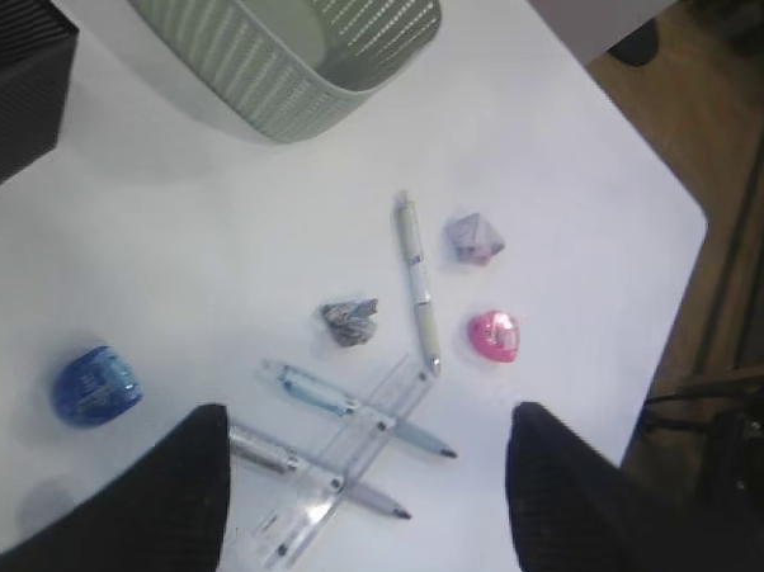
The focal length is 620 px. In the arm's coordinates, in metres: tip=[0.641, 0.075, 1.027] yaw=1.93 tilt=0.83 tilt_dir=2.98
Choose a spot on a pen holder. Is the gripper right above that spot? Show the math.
Pen holder: at (295, 64)
Spot straight below the gripper: (132, 479)
Error right in the picture ≈ 0.048 m
Error up in the picture ≈ 0.228 m
Picture right, in the arm's axes = (cos(yaw), sin(yaw)) = (cos(1.93), sin(1.93)) = (-0.352, 0.936)
Picture up, in the arm's axes = (-sin(yaw), cos(yaw)) = (-0.936, -0.352)
Move = error right * picture right + error up * picture up = 0.048 * (-0.352, 0.936) + 0.228 * (-0.936, -0.352) = (-0.230, -0.035) m
Target = tip + move = (0.641, 0.075) + (-0.230, -0.035) = (0.411, 0.040) m
Length of the move = sqrt((-0.230)^2 + (-0.035)^2) = 0.233 m
Lined up (within 0.02 m)? 0.233 >= 0.02, so no
